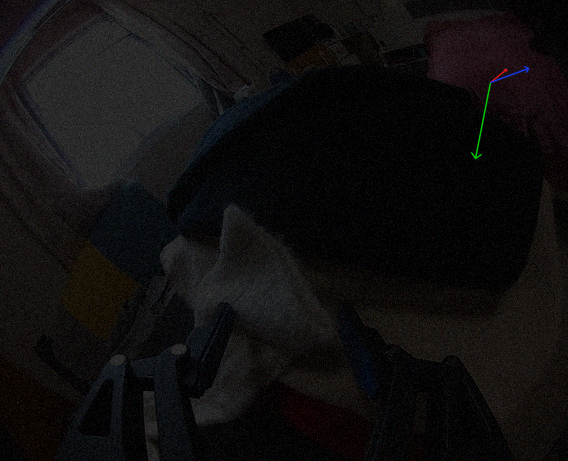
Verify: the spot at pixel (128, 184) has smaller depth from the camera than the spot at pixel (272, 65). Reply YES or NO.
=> YES
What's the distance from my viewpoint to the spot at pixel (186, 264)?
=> 8.1 inches, roughly.
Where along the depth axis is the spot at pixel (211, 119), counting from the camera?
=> Approximately 46.3 inches.
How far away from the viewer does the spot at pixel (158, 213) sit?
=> Depth: 34.9 inches.
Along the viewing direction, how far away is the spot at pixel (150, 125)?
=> The camera is 39.2 inches from the spot at pixel (150, 125).
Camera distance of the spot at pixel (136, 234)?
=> Maybe 32.9 inches.
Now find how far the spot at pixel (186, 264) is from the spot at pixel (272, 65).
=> Looks like 62.8 inches.
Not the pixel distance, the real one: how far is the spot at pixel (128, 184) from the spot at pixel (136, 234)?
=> The distance is about 9.8 inches.
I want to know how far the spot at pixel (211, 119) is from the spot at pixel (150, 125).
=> It comes to 15.6 inches.
